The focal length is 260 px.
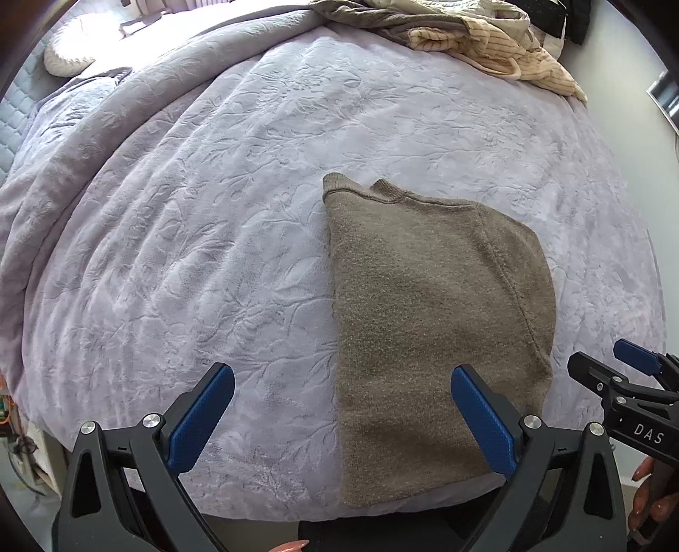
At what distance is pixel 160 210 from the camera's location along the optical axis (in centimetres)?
23.7

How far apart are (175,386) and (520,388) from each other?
30.2cm

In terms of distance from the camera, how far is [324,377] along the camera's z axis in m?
0.195

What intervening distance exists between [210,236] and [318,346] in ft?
0.479

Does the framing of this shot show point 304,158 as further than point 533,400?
Yes

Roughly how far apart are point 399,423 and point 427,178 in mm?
252

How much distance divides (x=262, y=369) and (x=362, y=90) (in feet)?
1.287

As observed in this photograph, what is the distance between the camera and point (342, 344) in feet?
0.597

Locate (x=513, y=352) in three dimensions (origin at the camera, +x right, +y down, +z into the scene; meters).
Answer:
(0.149, 0.057, 0.186)

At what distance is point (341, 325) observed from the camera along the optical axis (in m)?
0.187

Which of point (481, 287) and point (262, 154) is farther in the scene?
point (262, 154)

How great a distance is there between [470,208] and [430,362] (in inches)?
6.13

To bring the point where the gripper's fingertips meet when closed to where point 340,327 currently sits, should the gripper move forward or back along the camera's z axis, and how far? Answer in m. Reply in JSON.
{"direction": "forward", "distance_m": 0.057}

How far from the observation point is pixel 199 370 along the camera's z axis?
7.34 inches

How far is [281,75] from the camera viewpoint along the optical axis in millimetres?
323

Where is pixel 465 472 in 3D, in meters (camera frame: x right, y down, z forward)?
(0.104, 0.155, 0.159)

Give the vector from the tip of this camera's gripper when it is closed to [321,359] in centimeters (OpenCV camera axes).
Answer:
(-1.4, 2.2, 6.8)

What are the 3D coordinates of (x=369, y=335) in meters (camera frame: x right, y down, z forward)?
(0.021, 0.035, 0.182)

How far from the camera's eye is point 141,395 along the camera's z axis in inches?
6.87

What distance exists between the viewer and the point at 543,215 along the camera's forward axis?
27.0cm

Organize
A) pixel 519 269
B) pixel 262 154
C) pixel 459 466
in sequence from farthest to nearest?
pixel 262 154 → pixel 519 269 → pixel 459 466

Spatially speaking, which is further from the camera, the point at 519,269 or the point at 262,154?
the point at 262,154

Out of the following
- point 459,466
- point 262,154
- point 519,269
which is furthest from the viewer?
point 262,154

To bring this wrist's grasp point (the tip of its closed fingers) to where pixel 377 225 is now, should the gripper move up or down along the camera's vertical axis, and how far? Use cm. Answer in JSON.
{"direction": "up", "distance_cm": 8.7}

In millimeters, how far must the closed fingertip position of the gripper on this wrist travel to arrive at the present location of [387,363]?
60

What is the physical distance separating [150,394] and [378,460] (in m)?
0.201

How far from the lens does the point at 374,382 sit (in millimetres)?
171
